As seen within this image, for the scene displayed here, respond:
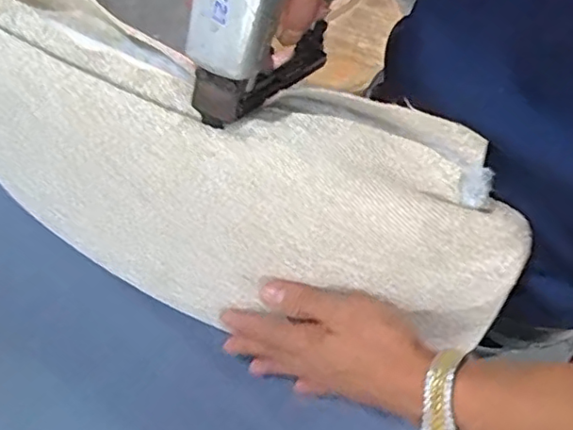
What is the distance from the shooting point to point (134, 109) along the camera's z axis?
0.372m

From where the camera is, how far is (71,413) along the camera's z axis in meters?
0.510

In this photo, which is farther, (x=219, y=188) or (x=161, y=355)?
(x=161, y=355)

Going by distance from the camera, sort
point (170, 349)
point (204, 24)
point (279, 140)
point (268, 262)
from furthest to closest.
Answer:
point (170, 349) > point (268, 262) > point (279, 140) > point (204, 24)

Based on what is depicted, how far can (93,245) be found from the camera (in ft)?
1.611

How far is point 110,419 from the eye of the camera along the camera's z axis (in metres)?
0.503

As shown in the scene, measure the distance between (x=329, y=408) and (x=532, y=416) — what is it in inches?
8.24

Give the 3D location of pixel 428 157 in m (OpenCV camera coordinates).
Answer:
(0.086, -0.035, 0.346)

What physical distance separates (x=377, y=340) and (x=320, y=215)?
8.7 cm

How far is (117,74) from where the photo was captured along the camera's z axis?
384mm

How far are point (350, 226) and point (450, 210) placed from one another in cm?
6.0

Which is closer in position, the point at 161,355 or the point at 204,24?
the point at 204,24

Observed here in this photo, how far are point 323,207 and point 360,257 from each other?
43mm

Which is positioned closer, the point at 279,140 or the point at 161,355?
the point at 279,140

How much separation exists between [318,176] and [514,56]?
128 mm

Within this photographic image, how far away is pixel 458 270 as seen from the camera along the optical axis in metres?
0.356

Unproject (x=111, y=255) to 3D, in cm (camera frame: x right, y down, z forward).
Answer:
(-14.0, 3.2, 48.6)

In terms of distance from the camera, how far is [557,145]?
0.273 meters

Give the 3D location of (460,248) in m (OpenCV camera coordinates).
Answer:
(0.105, 0.020, 0.347)

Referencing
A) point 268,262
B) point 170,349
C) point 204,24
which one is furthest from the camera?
point 170,349

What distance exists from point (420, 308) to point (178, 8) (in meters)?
1.444

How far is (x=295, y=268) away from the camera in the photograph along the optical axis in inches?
15.44

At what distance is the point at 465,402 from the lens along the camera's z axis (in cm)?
32.6
